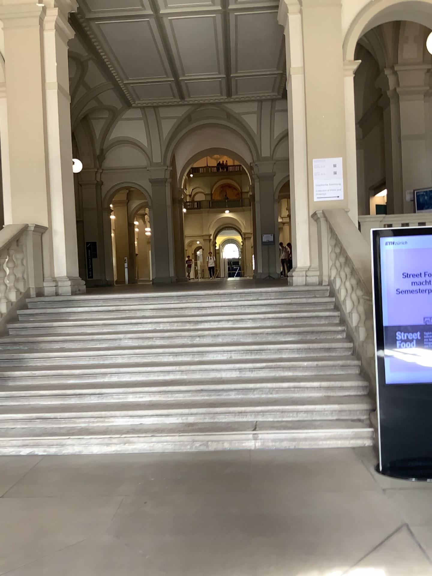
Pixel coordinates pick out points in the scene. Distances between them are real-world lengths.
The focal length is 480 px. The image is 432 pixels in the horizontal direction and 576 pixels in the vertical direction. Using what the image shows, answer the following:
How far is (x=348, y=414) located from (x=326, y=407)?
8.1 inches

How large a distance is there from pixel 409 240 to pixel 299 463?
1.92 metres

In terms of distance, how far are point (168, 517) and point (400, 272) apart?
2.36 m

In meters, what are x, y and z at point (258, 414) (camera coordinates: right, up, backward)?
(0.40, -1.20, -4.38)

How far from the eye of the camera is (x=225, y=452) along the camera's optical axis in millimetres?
4074

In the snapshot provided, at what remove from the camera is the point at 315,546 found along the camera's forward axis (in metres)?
2.66

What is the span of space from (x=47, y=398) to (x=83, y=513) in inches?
68.2

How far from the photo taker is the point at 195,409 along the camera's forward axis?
4465 millimetres

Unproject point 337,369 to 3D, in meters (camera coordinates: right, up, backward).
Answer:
(1.27, -0.90, -4.98)

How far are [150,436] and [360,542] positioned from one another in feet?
7.14

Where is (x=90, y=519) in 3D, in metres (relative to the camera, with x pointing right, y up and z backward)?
(-0.79, -1.51, -3.05)

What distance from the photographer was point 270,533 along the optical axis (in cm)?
281

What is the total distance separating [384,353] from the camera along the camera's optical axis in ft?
12.1

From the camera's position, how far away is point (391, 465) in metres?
3.51

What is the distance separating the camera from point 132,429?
4.39 m

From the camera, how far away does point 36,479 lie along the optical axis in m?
3.71

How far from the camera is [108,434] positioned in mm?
4367
